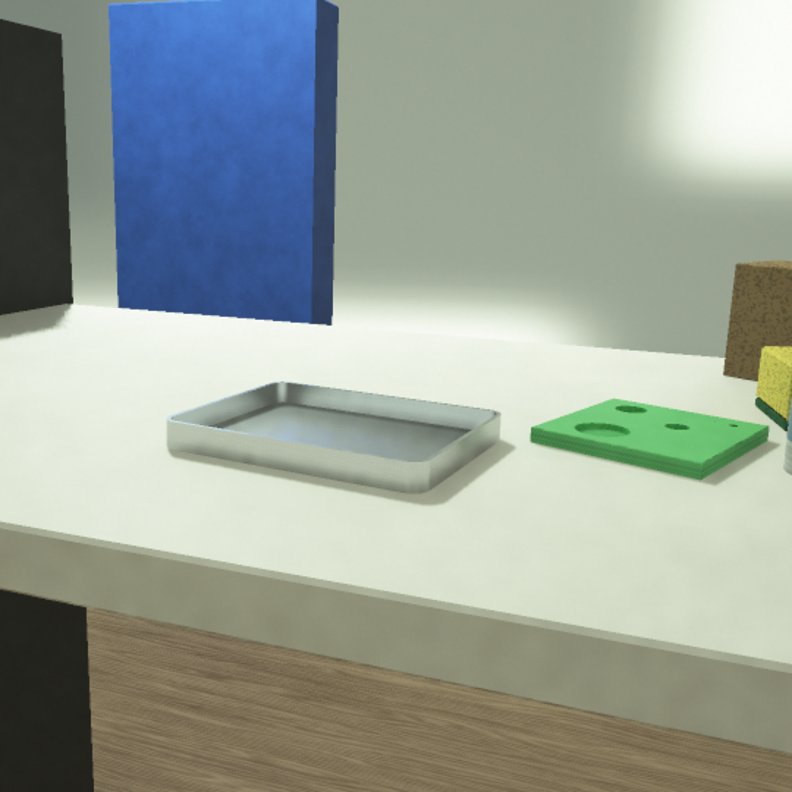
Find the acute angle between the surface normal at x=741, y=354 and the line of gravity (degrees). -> 90
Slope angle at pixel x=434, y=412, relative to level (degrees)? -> 90
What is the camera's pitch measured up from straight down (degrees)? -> 77
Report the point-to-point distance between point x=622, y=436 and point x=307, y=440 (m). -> 0.17
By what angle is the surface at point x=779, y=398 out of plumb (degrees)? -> 0
